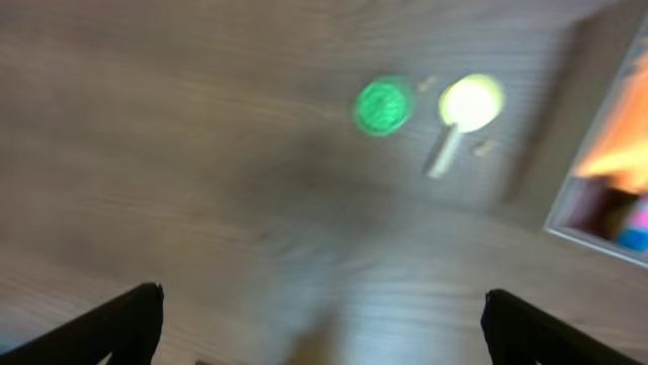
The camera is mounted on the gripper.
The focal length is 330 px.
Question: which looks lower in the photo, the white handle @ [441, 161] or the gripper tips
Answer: The gripper tips.

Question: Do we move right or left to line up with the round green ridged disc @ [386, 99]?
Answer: Right.

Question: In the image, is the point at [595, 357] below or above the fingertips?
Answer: Below.

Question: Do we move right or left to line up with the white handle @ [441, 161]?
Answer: Right.

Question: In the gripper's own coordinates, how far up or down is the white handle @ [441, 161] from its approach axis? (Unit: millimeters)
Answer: Down 54 mm.

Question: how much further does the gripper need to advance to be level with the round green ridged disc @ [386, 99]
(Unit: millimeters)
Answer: ~255 mm.

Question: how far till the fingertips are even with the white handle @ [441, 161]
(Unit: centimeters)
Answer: ~23.8 cm.

